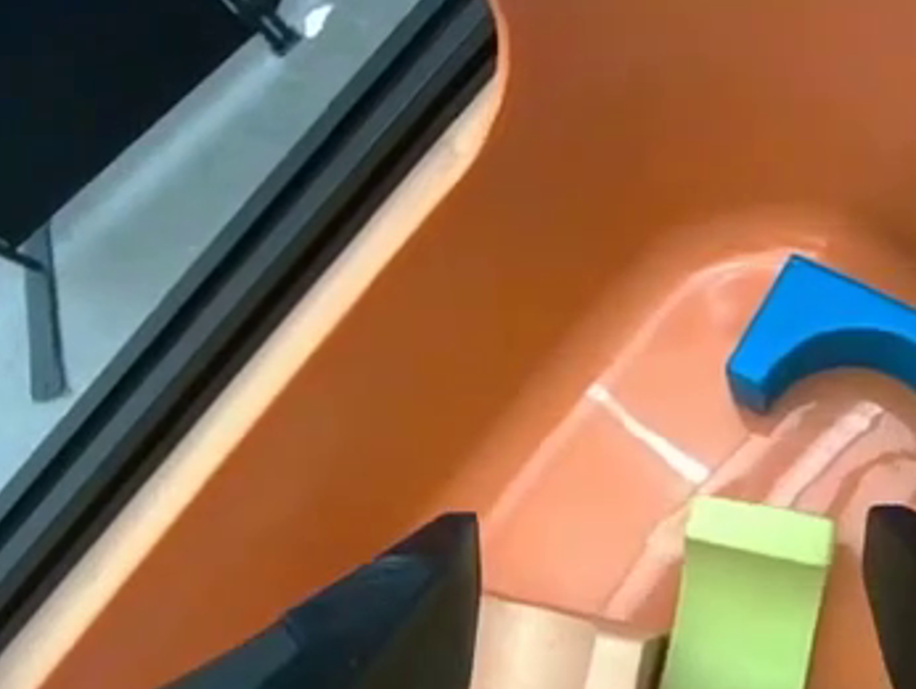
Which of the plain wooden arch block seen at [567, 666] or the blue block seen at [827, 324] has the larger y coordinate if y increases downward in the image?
the plain wooden arch block
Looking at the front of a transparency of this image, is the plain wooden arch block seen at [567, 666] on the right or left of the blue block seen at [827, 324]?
left
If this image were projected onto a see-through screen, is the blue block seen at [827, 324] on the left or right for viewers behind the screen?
left
